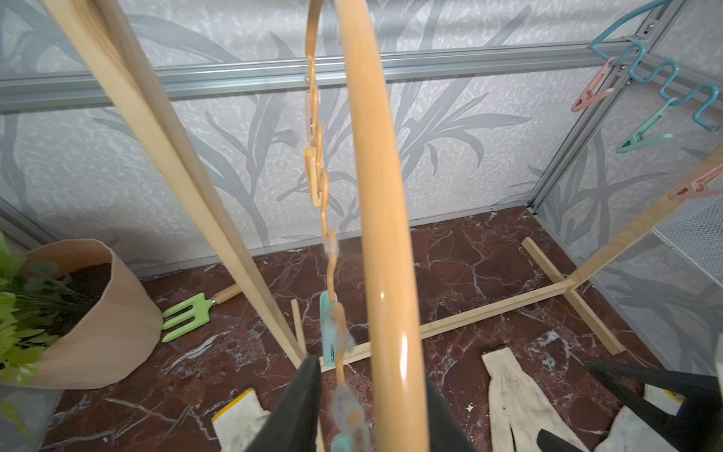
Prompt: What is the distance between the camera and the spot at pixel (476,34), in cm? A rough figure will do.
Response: Looks like 43 centimeters.

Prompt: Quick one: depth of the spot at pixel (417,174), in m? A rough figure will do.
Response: Estimated at 0.63 meters.

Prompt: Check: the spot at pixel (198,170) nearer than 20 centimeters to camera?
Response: Yes

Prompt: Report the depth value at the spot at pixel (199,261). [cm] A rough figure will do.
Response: 63 centimeters, roughly.

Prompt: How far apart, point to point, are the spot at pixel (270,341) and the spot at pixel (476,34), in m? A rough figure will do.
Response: Around 0.65 meters, point to point.

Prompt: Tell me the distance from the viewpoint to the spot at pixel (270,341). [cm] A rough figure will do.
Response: I'd estimate 51 centimeters.

